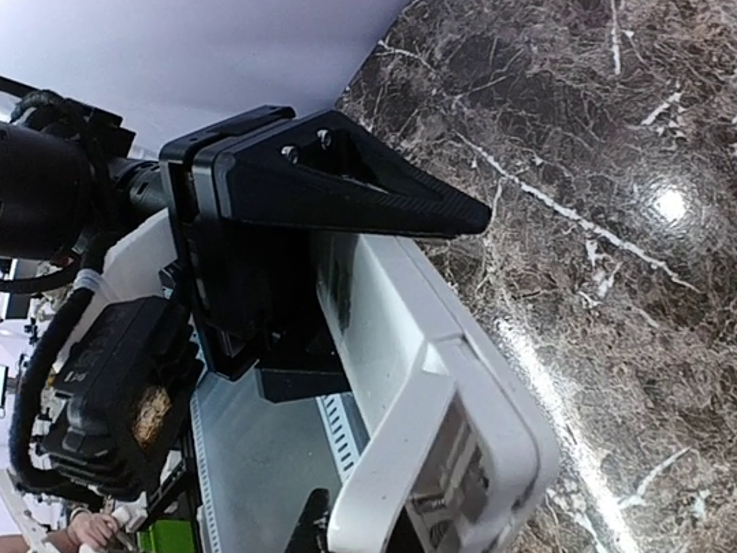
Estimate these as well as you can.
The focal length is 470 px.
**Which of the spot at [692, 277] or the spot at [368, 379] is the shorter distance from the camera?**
the spot at [368, 379]

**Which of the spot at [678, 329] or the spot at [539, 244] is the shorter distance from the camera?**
the spot at [678, 329]

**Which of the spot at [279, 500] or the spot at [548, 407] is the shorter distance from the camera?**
the spot at [548, 407]

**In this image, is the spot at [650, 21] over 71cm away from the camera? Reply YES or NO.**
NO

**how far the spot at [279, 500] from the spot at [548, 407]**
37.2cm

